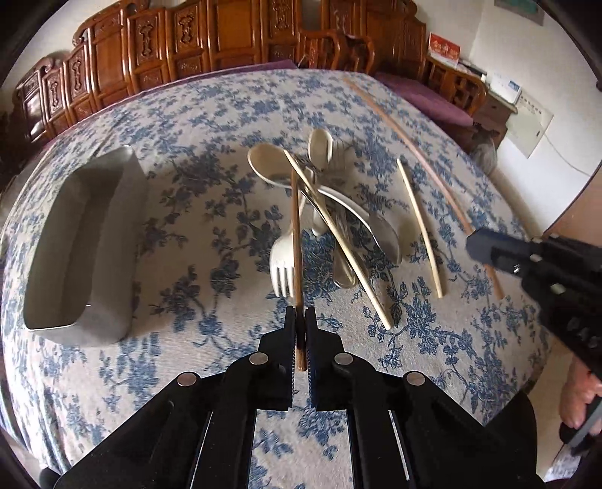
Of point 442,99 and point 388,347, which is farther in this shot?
point 442,99

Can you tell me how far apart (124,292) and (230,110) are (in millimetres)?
339

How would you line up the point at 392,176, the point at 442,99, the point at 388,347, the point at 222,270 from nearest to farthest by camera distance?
the point at 388,347
the point at 222,270
the point at 392,176
the point at 442,99

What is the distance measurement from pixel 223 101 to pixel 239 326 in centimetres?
41.3

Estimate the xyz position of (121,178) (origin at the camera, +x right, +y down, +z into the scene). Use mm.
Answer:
(-168, -73, 159)

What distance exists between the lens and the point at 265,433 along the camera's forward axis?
0.122 meters

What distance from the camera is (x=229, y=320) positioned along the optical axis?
16.2 centimetres

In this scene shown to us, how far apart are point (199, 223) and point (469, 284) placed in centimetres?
27.7

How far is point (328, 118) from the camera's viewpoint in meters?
0.328

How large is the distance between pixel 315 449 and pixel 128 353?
0.525ft

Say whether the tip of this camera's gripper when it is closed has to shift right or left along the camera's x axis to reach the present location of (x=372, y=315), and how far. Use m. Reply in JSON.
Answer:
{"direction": "right", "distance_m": 0.056}

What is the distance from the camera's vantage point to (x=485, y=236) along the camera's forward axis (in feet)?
0.351

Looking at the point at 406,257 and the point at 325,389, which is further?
the point at 406,257

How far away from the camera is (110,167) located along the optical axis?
0.199 m

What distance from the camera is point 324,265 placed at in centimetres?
19.1

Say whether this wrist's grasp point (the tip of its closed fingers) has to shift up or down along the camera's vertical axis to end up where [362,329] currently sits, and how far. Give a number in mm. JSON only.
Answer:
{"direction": "down", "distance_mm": 21}

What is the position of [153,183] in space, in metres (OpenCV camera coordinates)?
(-0.180, -0.088, 0.232)

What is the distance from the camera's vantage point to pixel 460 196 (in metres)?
0.259

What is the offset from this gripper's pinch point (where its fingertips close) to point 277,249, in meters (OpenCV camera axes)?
(-0.017, -0.040, 0.041)

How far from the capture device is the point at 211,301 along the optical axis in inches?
6.63

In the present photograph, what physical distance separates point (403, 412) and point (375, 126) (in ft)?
1.277

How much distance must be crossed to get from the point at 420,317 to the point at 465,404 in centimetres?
9.7

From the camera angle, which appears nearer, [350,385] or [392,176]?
[350,385]

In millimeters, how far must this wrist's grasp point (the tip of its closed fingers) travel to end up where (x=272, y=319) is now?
43

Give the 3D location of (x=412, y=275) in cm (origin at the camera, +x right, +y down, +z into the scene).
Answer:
(10.1, 1.8, 19.2)

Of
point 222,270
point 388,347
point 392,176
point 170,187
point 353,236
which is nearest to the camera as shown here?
point 388,347

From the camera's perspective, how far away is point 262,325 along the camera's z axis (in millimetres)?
163
